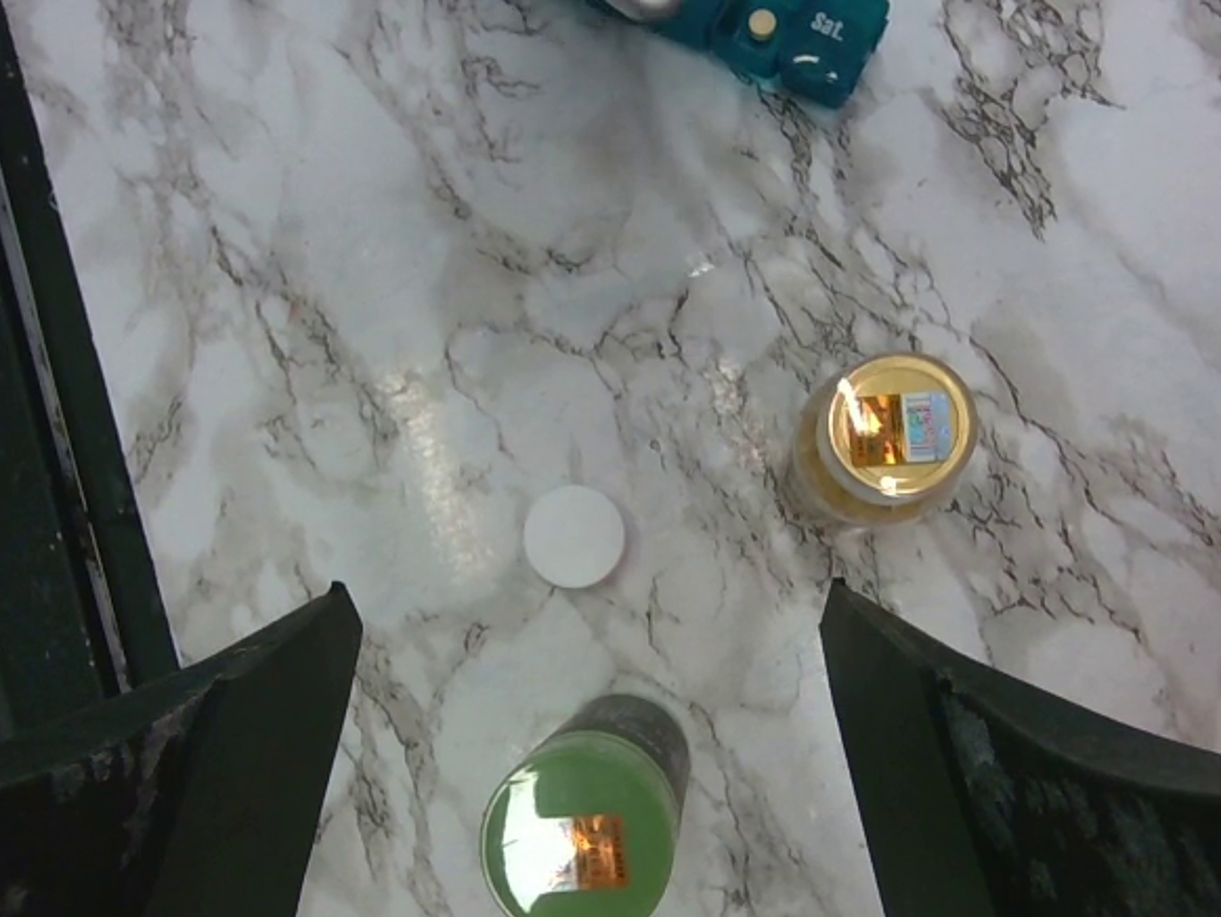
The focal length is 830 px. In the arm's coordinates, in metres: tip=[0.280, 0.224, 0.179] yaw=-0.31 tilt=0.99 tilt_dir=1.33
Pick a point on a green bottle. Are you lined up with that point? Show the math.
Green bottle: at (580, 829)
Where the gripper would land if lowered vertically: (653, 608)
Error right in the picture ≈ -0.012 m
Error up in the picture ≈ -0.053 m
Picture right, in the arm's axes = (cos(yaw), sin(yaw)) = (cos(-0.31), sin(-0.31)) = (0.952, -0.305)
Picture up, in the arm's axes = (-sin(yaw), cos(yaw)) = (0.305, 0.952)
Move = error right * picture right + error up * picture up = -0.012 * (0.952, -0.305) + (-0.053) * (0.305, 0.952) = (-0.028, -0.047) m
Goal = tip + move = (0.280, 0.224) + (-0.028, -0.047) = (0.252, 0.177) m
Length of the move = sqrt((-0.028)^2 + (-0.047)^2) = 0.055 m
Lined up (within 0.02 m)? 0.055 >= 0.02, so no
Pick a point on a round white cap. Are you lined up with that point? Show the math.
Round white cap: at (575, 525)
Where the gripper would land if lowered vertically: (653, 608)
Error right in the picture ≈ -0.028 m
Error up in the picture ≈ 0.031 m
Picture right, in the arm's axes = (cos(yaw), sin(yaw)) = (cos(-0.31), sin(-0.31)) = (0.952, -0.305)
Picture up, in the arm's axes = (-sin(yaw), cos(yaw)) = (0.305, 0.952)
Move = error right * picture right + error up * picture up = -0.028 * (0.952, -0.305) + 0.031 * (0.305, 0.952) = (-0.017, 0.038) m
Goal = tip + move = (0.280, 0.224) + (-0.017, 0.038) = (0.263, 0.262) m
Length of the move = sqrt((-0.017)^2 + 0.038^2) = 0.042 m
Lined up (within 0.02 m)? 0.042 >= 0.02, so no
